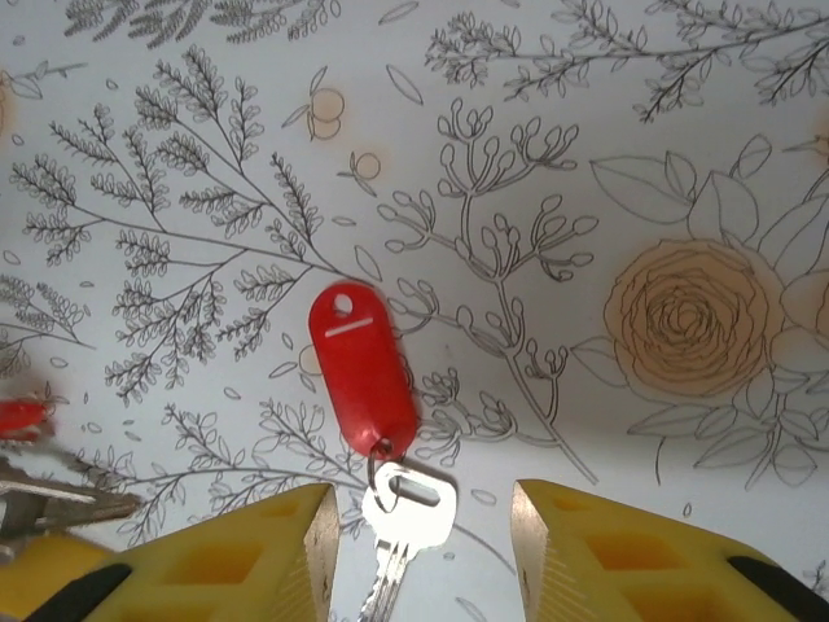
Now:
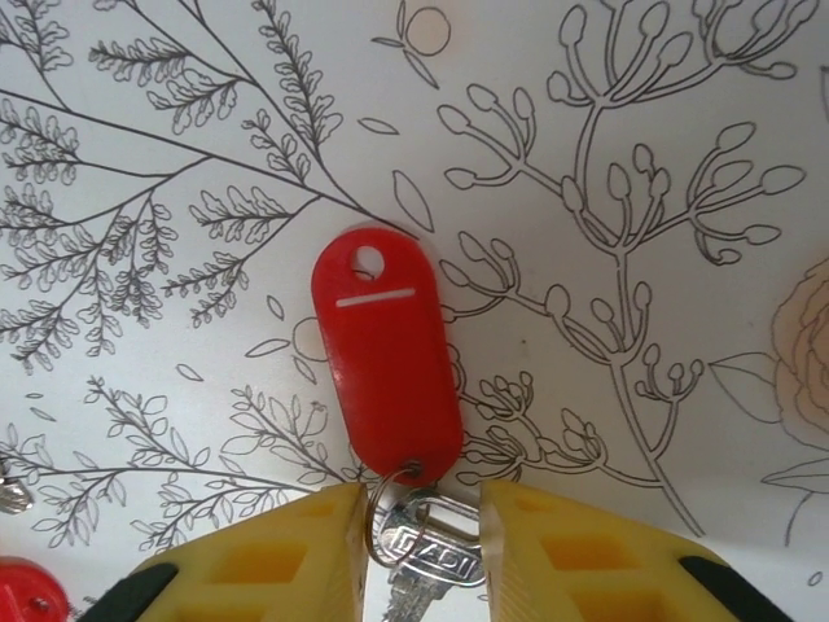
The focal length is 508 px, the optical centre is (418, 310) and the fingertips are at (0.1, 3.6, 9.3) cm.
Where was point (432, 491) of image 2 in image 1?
[399, 466]
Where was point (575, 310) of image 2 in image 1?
[476, 321]
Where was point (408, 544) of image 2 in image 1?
[387, 512]
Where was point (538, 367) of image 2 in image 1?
[459, 363]
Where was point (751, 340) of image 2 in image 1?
[593, 328]
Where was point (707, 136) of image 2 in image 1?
[535, 205]
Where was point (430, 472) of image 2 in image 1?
[397, 451]
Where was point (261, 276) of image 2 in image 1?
[277, 321]
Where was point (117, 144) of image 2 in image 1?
[192, 248]
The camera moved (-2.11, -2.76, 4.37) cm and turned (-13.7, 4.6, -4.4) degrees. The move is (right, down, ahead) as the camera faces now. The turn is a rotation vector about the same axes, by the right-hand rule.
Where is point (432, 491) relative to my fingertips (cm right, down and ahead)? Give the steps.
In image 1: (399, 466)
Lens distortion: small
Without the rotation = (399, 466) rotated by (13.7, -4.6, 4.4) degrees = (353, 337)
Shift in y = 337 - 491 = -154 px
Pixels from centre = 337 - 310 = 27 px
Depth = (focal length * move down - pixels from centre * move ahead) / shift = (508 * (-2.76) - 27 * 4.37) / (-154) = (-1402.08 - 117.99) / (-154) = -1520.07 / (-154) = 9.9 cm
Right of the camera = (x - centre x) * depth / focal length = (432 - 418) * 9.9 / 508 = 0.3 cm
Down from the camera = (y - centre y) * depth / focal length = (491 - 310) * 9.9 / 508 = 3.5 cm
Offset = (right, down, depth) - fingertips = (0.3, 3.5, 9.9) - (0.1, 3.6, 9.3) = (0.2, -0.1, 0.6) cm
Between the fingers? maybe
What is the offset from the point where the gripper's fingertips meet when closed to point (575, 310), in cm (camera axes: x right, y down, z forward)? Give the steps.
In image 1: (476, 321)
Lens distortion: small
Without the rotation = (476, 321) rotated by (13.7, -4.6, 4.4) degrees = (439, 201)
Shift in x = 439 - 575 = -136 px
Pixels from centre = 439 - 418 = 21 px
Depth = (focal length * move right - pixels from centre * move ahead) / shift = (508 * (-2.11) - 21 * 4.37) / (-136) = (-1071.88 - 91.77) / (-136) = -1163.65 / (-136) = 8.6 cm
Right of the camera = (x - centre x) * depth / focal length = (575 - 418) * 8.6 / 508 = 2.7 cm
Down from the camera = (y - centre y) * depth / focal length = (310 - 310) * 8.6 / 508 = 0.0 cm
Offset = (right, down, depth) - fingertips = (2.7, 0.0, 8.6) - (0.1, 3.6, 9.3) = (2.6, -3.6, -0.7) cm
Between the fingers? no
